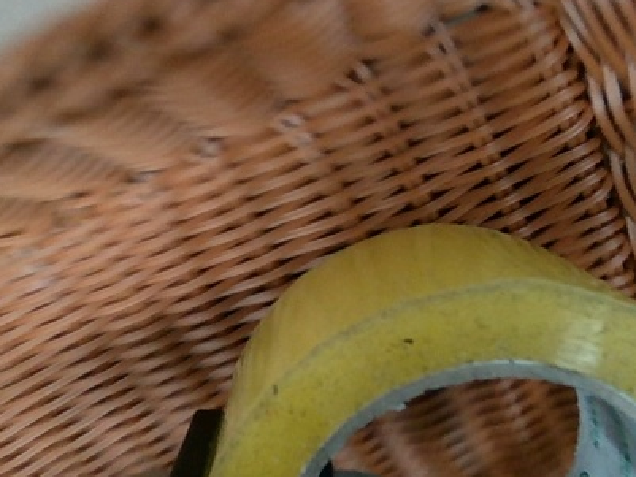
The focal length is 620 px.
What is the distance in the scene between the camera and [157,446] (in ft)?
0.642

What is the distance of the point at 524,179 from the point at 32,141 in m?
0.121

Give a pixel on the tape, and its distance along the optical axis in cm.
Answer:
[498, 320], 10.4 cm

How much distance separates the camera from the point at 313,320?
12.1 centimetres

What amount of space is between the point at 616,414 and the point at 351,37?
10.8 centimetres

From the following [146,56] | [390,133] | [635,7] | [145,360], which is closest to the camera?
[146,56]

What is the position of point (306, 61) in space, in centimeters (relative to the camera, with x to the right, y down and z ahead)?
(-0.2, -3.8, 12.8)

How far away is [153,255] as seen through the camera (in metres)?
0.169

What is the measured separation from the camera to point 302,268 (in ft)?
0.563

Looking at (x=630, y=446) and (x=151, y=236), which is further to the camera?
(x=151, y=236)

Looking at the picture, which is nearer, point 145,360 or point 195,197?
point 195,197

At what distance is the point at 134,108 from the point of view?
111mm

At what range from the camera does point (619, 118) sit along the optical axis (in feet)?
0.510

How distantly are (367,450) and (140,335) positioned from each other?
80 millimetres

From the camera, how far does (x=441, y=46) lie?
150 millimetres

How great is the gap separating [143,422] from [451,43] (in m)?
0.142

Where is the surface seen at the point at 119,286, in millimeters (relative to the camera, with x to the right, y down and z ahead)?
(-56, 13, 172)

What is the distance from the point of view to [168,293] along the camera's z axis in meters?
0.173
